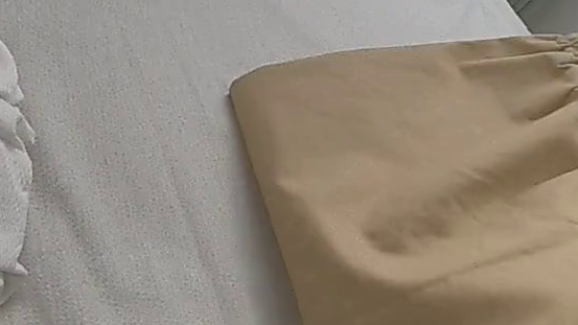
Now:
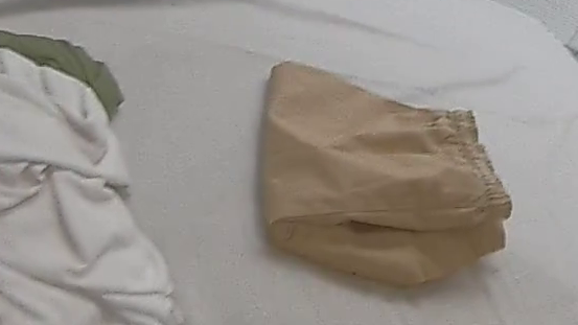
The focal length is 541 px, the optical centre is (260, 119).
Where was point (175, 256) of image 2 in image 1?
[28, 55]
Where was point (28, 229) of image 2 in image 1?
out of view
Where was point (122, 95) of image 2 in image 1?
out of view
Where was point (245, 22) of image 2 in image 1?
out of view
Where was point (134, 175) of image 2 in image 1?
out of view
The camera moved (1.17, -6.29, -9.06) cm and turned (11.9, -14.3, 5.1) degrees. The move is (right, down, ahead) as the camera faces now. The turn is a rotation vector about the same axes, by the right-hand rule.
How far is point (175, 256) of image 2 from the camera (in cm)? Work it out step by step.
Same point in image 1: (28, 55)
Lens distortion: too large to triangulate
Depth by eye: about 37.6 cm
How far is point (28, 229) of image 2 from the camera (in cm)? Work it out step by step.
Same point in image 1: out of view, so can't triangulate
Depth by eye: about 30.0 cm
